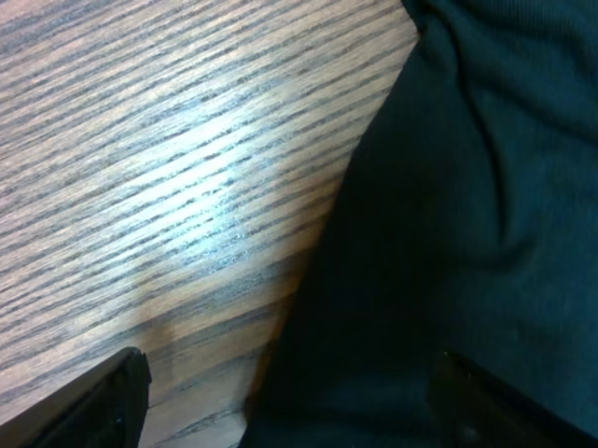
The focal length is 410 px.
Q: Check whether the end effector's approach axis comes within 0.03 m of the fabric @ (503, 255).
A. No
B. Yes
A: A.
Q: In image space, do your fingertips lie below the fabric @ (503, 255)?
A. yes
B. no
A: A.
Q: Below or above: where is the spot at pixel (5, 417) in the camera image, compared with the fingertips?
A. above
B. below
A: B.
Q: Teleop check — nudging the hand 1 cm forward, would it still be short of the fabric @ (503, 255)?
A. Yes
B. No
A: A.
